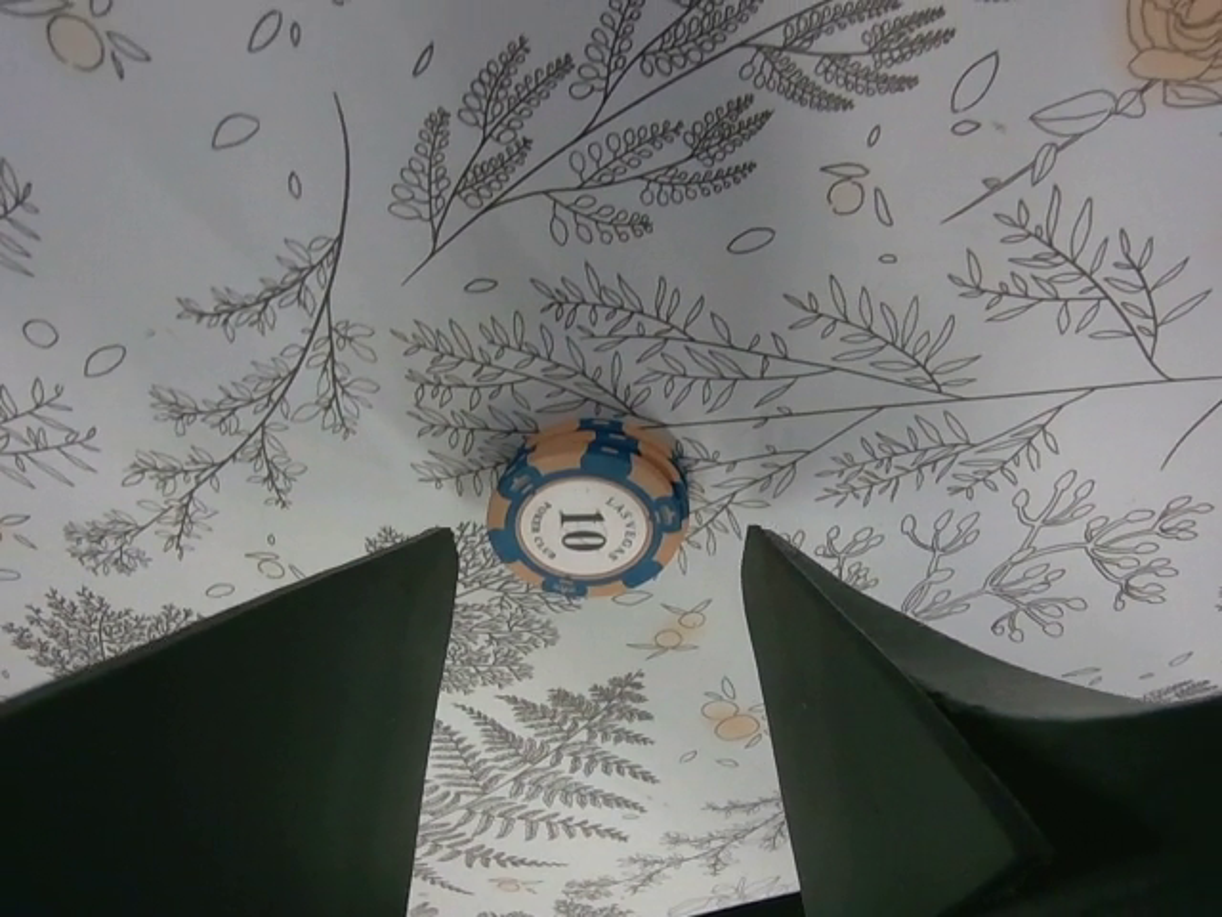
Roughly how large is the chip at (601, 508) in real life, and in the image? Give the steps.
Real span ≈ 4.0 cm
Opposite edges: (489, 508), (688, 508)
Span in the image = 688 − 489 = 199 px
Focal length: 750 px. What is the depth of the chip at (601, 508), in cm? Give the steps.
Depth = focal length × real span ÷ span in the image = 750 × 4.0 ÷ 199 = 15.1 cm
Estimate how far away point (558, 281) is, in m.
0.13
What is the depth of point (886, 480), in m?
0.16
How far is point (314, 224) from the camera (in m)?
0.13
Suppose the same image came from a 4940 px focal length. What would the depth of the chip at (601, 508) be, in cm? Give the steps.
Depth = focal length × real span ÷ span in the image = 4940 × 4.0 ÷ 199 = 99.3 cm
